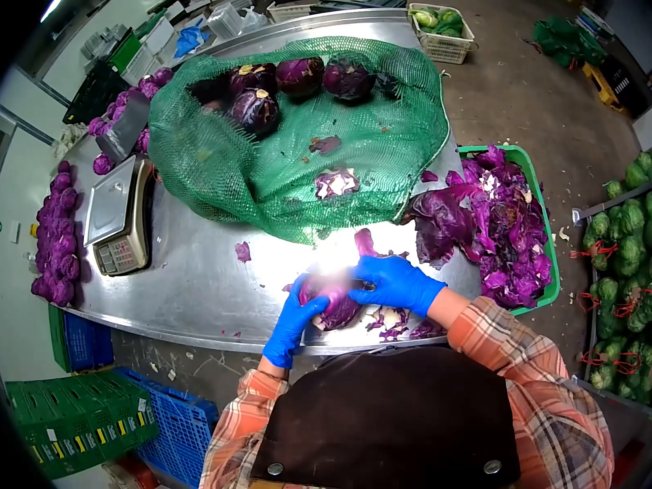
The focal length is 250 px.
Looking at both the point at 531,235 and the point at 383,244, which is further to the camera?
the point at 531,235

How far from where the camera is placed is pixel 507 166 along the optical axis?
0.676 m

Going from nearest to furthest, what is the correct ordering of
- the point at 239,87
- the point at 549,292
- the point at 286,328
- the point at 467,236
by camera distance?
the point at 286,328 → the point at 467,236 → the point at 239,87 → the point at 549,292

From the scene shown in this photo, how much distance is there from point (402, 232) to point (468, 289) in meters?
0.182

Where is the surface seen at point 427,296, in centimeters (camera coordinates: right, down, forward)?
(14.1, 7.3, 32.5)

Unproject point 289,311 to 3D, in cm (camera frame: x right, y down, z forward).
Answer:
(-6.2, 11.0, 40.4)

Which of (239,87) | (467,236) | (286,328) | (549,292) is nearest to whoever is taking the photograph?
(286,328)

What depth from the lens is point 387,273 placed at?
1.138 ft

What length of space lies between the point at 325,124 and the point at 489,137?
121.7 centimetres

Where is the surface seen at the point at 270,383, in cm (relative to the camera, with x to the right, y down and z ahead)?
(-9.0, 21.1, 33.5)

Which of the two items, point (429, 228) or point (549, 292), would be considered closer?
point (429, 228)

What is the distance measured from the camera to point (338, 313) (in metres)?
0.391

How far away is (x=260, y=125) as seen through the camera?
54.2 cm

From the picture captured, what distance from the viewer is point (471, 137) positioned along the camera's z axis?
1201 mm

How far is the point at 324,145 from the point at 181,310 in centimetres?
55.4

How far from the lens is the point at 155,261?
0.613 meters

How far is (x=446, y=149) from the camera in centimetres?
50.5

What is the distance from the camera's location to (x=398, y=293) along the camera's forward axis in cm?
33.8

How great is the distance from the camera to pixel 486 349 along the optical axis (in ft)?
0.854

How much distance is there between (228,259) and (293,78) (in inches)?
17.92

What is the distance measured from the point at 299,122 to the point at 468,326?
0.557 m

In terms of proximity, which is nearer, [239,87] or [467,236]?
[467,236]

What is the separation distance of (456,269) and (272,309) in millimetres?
400
